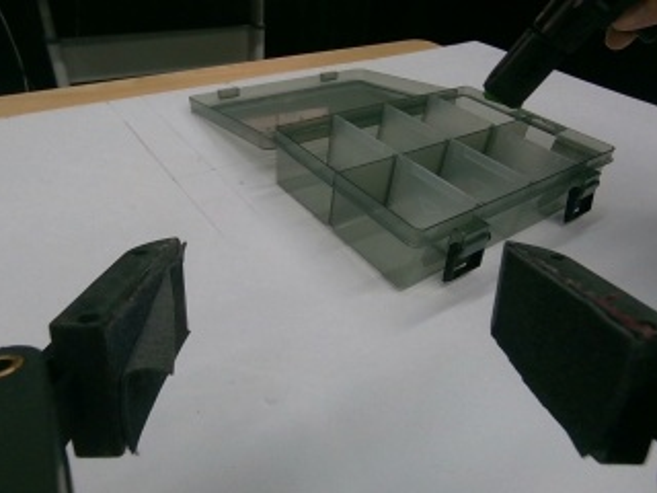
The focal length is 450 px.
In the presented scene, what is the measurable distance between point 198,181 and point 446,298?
7.06 inches

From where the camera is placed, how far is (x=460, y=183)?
0.991 ft

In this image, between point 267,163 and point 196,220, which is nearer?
point 196,220

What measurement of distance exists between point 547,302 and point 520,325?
10 mm

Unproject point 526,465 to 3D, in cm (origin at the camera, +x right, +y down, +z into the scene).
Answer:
(7.6, 8.4, 17.6)

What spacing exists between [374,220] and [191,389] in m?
0.118

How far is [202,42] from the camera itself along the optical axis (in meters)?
1.629

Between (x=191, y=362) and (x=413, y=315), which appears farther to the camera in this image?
(x=413, y=315)

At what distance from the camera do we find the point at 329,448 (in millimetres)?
170

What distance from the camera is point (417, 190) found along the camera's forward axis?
27.0cm

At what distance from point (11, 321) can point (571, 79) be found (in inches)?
24.79

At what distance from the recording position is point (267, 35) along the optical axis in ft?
5.989

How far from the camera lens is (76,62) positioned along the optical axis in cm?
145.4

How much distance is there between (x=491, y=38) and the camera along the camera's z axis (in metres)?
1.078

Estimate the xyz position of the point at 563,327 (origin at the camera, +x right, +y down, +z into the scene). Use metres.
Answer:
(0.041, 0.014, 0.081)

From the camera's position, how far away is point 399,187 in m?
0.280

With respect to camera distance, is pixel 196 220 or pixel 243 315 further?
pixel 196 220
